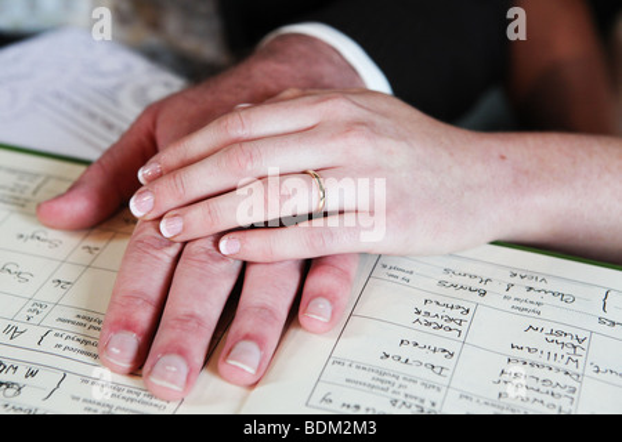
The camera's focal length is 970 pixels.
Estimate the physical length of the gold wedding ring at (319,188) from the picture. I'd put the gold wedding ring at (319,188) at 0.018 m.
What depth would a depth sensor at the camera report for the white shirt cuff at (343,50)? It's roughly 0.562 m from the lens.
Where along the depth axis is the gold wedding ring at (319,188), counting from the camera? Maybe 0.427 m.
